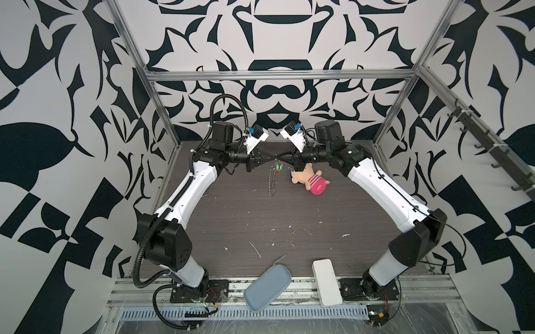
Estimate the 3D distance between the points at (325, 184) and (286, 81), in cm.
52.5
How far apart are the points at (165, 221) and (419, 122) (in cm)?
106.2
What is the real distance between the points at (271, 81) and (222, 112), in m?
0.317
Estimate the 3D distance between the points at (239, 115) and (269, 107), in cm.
18.0
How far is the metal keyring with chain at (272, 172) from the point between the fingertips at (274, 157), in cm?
8.1
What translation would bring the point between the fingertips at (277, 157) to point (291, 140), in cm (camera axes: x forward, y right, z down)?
-8.7, 4.0, -4.9
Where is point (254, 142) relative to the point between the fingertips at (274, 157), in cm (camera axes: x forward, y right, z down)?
-7.4, -6.7, -4.5
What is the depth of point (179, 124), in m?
1.184
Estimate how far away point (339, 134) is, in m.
0.584
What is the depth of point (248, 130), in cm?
63.5
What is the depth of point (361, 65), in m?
0.952
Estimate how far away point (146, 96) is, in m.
1.011
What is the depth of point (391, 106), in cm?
111.7
